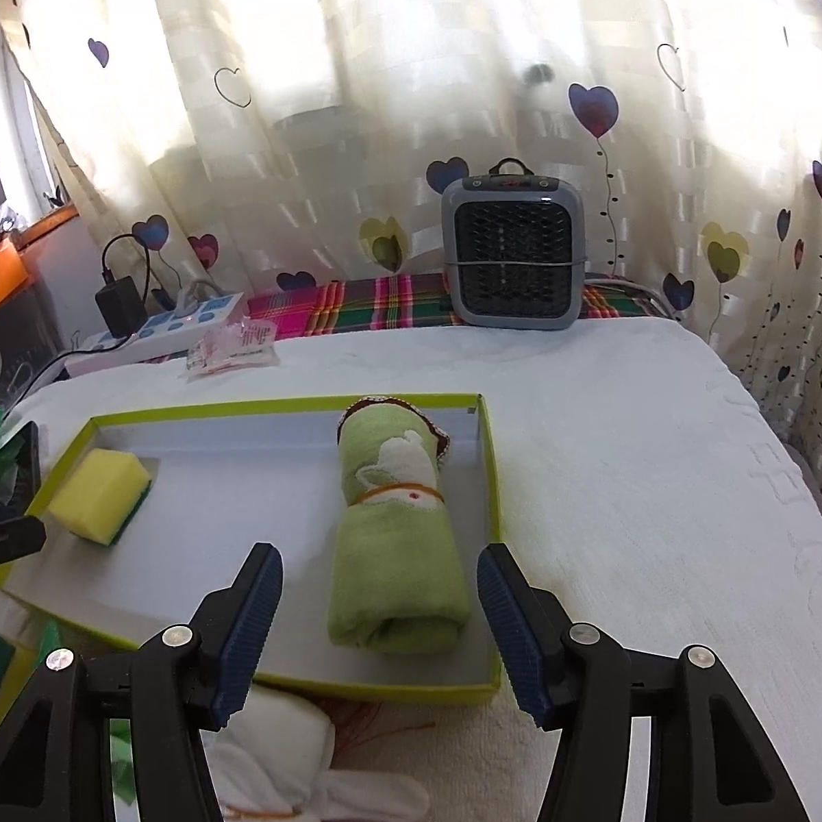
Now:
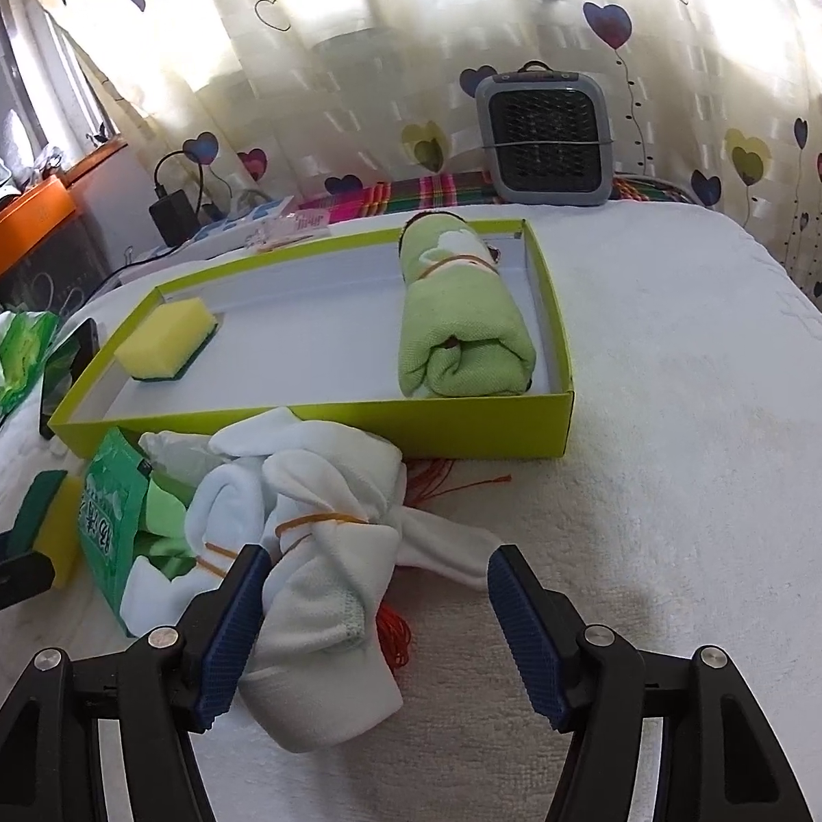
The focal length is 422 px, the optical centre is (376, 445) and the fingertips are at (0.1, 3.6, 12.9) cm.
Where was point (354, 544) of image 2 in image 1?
out of view
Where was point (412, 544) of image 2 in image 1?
[337, 802]
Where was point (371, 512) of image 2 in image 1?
[295, 802]
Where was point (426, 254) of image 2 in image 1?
[364, 471]
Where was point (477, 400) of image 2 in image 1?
[405, 686]
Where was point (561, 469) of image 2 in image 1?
[486, 713]
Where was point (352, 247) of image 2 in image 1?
[291, 411]
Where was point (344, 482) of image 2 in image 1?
[270, 784]
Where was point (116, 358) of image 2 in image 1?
[50, 514]
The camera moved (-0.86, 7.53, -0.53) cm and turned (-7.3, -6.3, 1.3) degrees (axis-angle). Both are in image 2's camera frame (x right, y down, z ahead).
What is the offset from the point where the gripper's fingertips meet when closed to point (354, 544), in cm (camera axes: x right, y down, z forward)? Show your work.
Match in image 1: out of view, so can't triangulate
Depth by eye: about 9.6 cm
Right of the camera = (x - centre x) * depth / focal length = (354 - 376) * 9.6 / 422 = -0.5 cm
Down from the camera = (y - centre y) * depth / focal length = (544 - 445) * 9.6 / 422 = 2.3 cm
From the fingertips = (right, down, depth) - fingertips = (-0.5, 2.3, 9.6) - (0.1, 3.6, 12.9) = (-0.6, -1.3, -3.3) cm
Would the fingertips close on that exact spot? no
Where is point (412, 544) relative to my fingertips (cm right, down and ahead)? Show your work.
Match in image 1: (337, 802)
Lens distortion: too large to triangulate
Depth by eye: about 12.1 cm
Right of the camera = (x - centre x) * depth / focal length = (412 - 376) * 12.1 / 422 = 1.0 cm
Down from the camera = (y - centre y) * depth / focal length = (544 - 445) * 12.1 / 422 = 2.8 cm
From the fingertips = (right, down, depth) - fingertips = (1.0, 2.8, 12.1) - (0.1, 3.6, 12.9) = (0.9, -0.8, -0.8) cm
Would the fingertips close on that exact spot? yes
